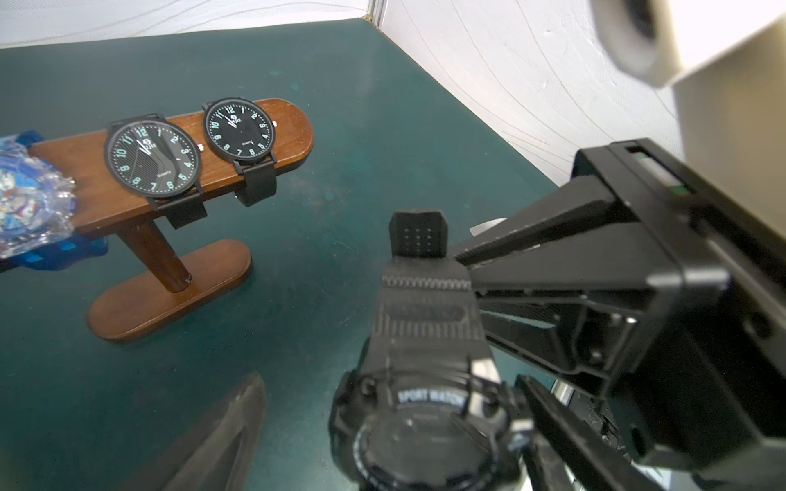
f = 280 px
### The end black watch near [238, 127], left or right of the fingertips, and how much? Measure in millimetres. Format: JSON Count right as positive.
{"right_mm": -91}

### Robot self-check: advance 51 mm in gripper direction; still short of the wooden stand near [156, 297]? Format: JSON
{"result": true}

### As seen by the hand camera, should the hand move up or down to line up on the end black watch near [238, 127]? Format: JSON
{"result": "up"}

### If the hand keeps moving straight where it points, how far until the fingertips are level with the end black watch near [238, 127]? Measure in millimetres. Format: JSON
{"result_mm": 117}

### Need the left-right offset of the wooden stand near [156, 297] wrt the fingertips. Measure in millimetres. Format: JSON Use signs: + is right.
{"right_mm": -198}

